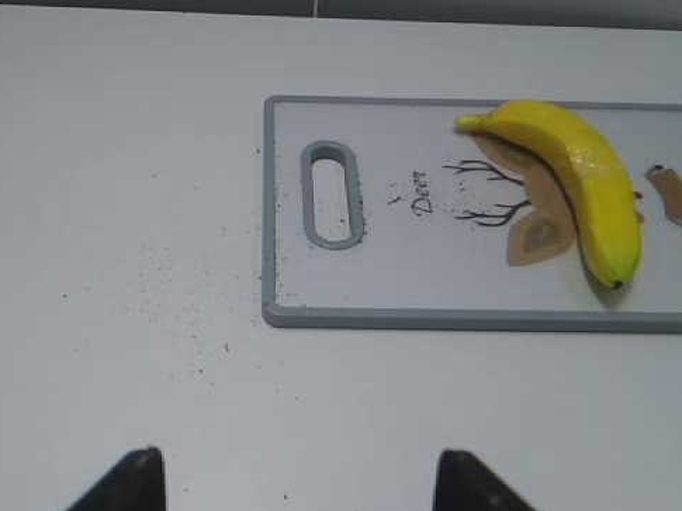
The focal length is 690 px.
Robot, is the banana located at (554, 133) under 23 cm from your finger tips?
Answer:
no
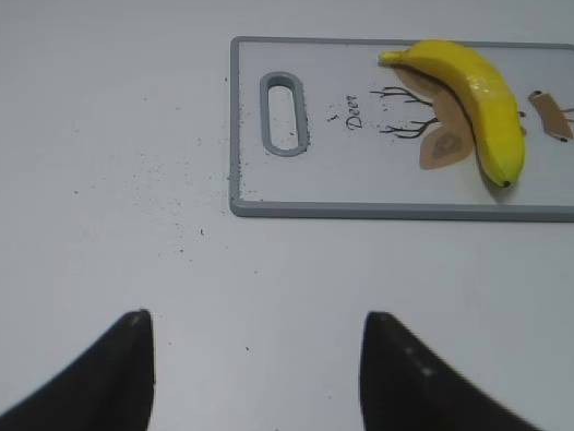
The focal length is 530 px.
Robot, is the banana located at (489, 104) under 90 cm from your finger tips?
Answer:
yes
